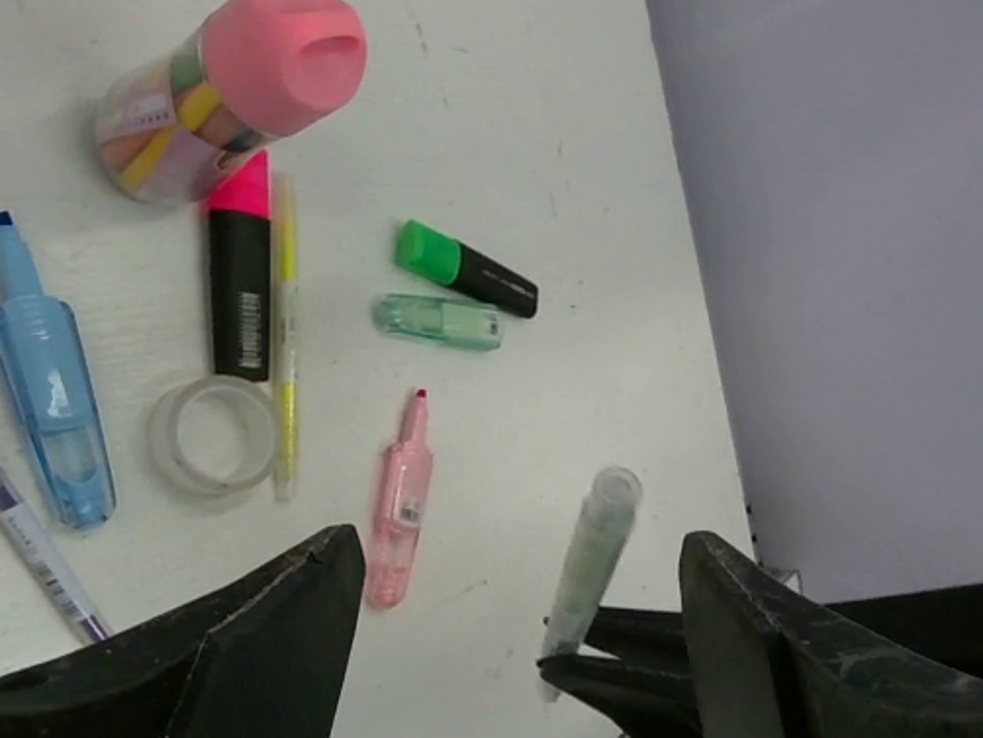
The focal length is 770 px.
Q1. Which is closer to the end-of-arm tool, the thin yellow pen at (282, 188) or the stubby pink-capped cylinder at (275, 59)? Answer in a sentence.
A1. The answer is the stubby pink-capped cylinder.

Q2. Determine if the green highlighter at (457, 323) is positioned left of the end effector.
A2. yes

